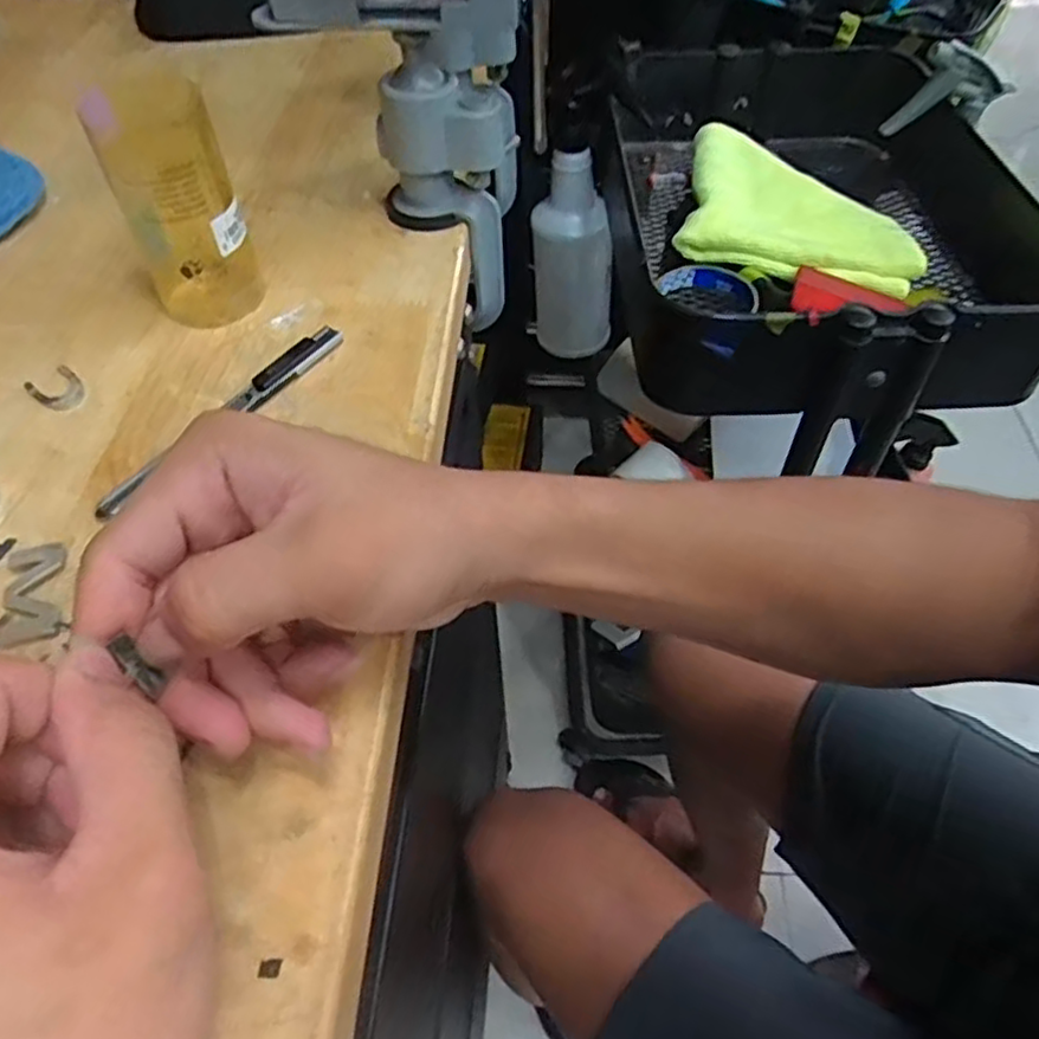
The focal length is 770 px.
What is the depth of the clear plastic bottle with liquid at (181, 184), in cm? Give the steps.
Endpoints: (127, 75), (232, 321)
Physical span ~ 12.6 cm
Span in the image = sqrt((232 - 127)**2 + (321 - 75)**2) = 267 px
Distance = focal length * physical span / span in the image = 770 * 12.6 / 267 = 36.3 cm
